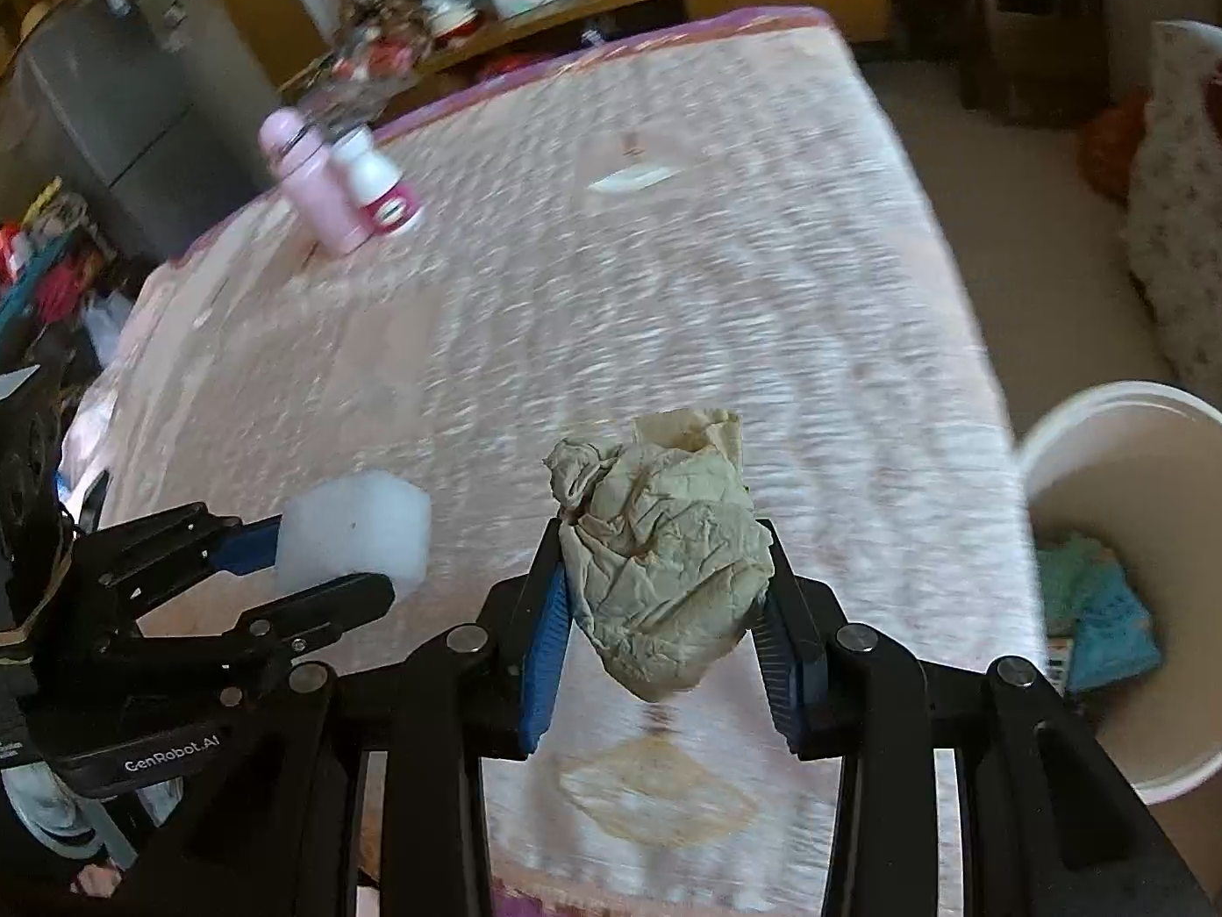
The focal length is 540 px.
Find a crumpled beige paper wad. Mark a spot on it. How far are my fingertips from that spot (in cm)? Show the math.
Where the fingertips would meet: pixel (654, 549), depth: about 12.9 cm
Crumpled beige paper wad: pixel (666, 556), depth: about 9.2 cm
Forward = object depth - fingertip depth = 9.2 - 12.9 = -3.7 cm
Right of the fingertips: about 0.2 cm
Down from the fingertips: about -0.9 cm
Distance = sqrt(forward^2 + right^2 + down^2) = sqrt((-3.7)^2 + 0.2^2 + (-0.9)^2) = 3.8 cm
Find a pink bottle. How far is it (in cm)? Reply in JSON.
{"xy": [307, 183], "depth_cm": 40.5}
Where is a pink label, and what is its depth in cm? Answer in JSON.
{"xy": [392, 210], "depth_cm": 43.3}
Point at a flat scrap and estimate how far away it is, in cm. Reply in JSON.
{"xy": [632, 181], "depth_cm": 38.1}
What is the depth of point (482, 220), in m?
0.41
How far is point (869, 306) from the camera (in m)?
0.25
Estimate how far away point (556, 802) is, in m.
0.16
